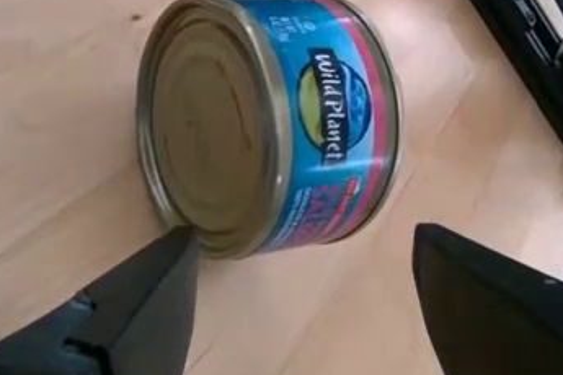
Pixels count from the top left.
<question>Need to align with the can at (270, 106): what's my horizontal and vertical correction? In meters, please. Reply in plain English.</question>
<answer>The end effector points straight at the can at (270, 106) after shifting 0.005 meters to the left and 0.023 meters up.</answer>
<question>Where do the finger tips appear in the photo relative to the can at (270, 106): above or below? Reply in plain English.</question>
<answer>In the photo, the finger tips are below the can at (270, 106).</answer>
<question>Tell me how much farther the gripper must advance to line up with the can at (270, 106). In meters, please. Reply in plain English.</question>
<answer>The gripper's remaining advance to be level with the can at (270, 106) is 0.031 meters.</answer>
